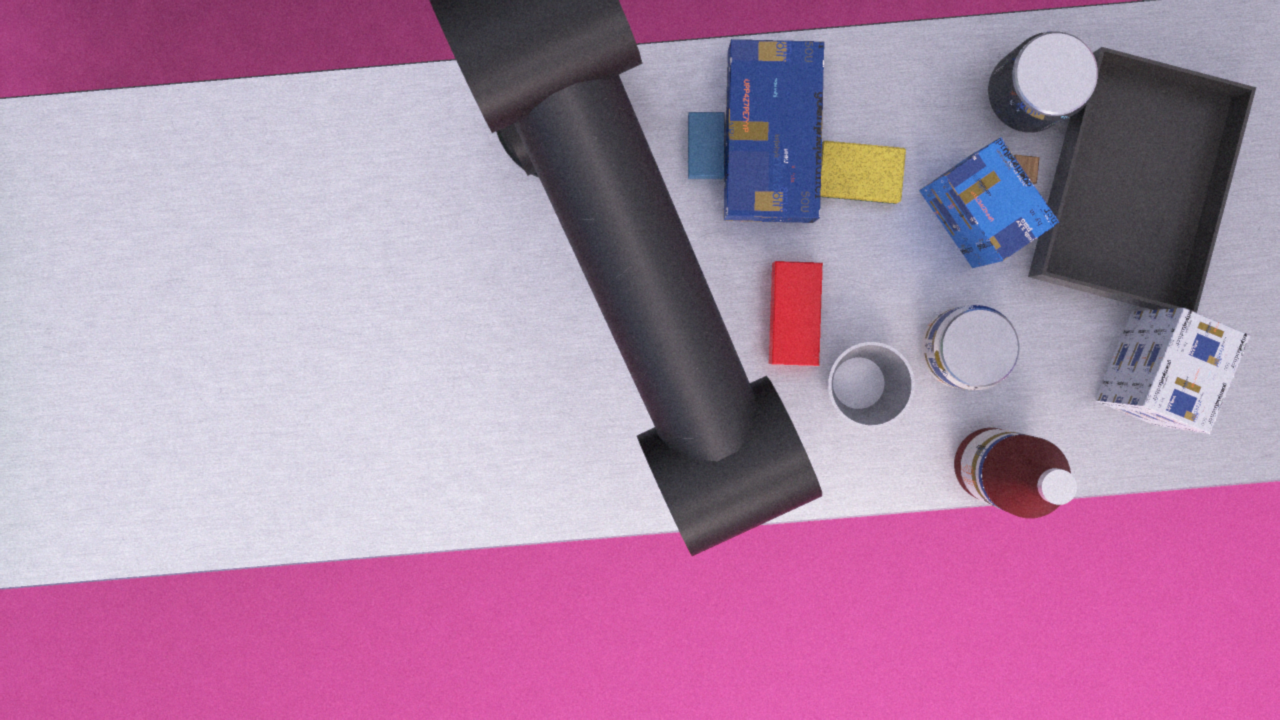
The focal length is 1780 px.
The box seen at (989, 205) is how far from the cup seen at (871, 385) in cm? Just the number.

25

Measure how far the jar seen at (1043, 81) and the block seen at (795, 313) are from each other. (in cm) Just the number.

33

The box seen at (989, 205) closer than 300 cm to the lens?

yes

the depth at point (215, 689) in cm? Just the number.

245

